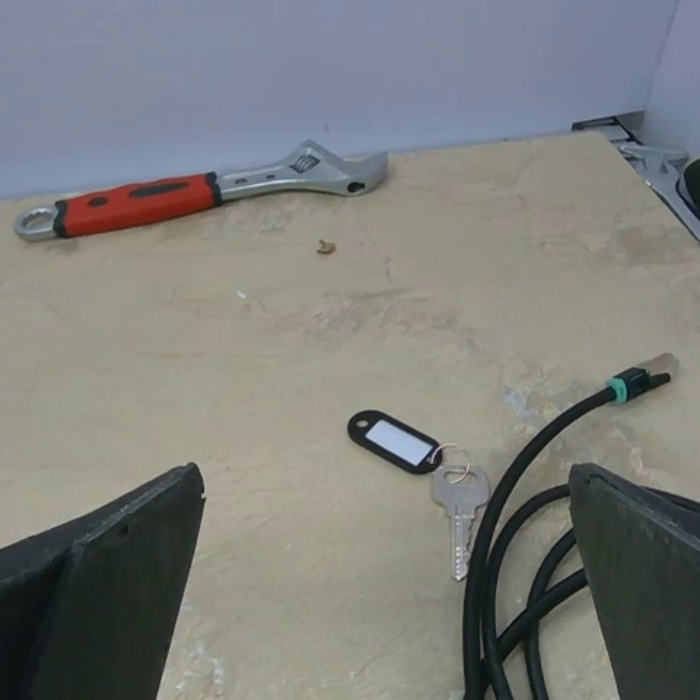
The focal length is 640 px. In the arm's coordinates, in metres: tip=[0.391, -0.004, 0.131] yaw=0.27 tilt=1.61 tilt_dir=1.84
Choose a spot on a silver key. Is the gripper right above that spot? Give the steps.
Silver key: pixel (461, 492)
Where the gripper would land: (405, 657)
Error right in the picture ≈ 0.026 m
Error up in the picture ≈ 0.068 m
Picture right, in the arm's axes = (cos(yaw), sin(yaw)) = (cos(0.27), sin(0.27)) = (0.964, 0.267)
Picture up, in the arm's axes = (-sin(yaw), cos(yaw)) = (-0.267, 0.964)
Move = error right * picture right + error up * picture up = 0.026 * (0.964, 0.267) + 0.068 * (-0.267, 0.964) = (0.007, 0.072) m
New position = tip + move = (0.391, -0.004) + (0.007, 0.072) = (0.398, 0.068) m
Length of the move = sqrt(0.007^2 + 0.072^2) = 0.072 m
Lined up (within 0.02 m)? 0.072 >= 0.02, so no
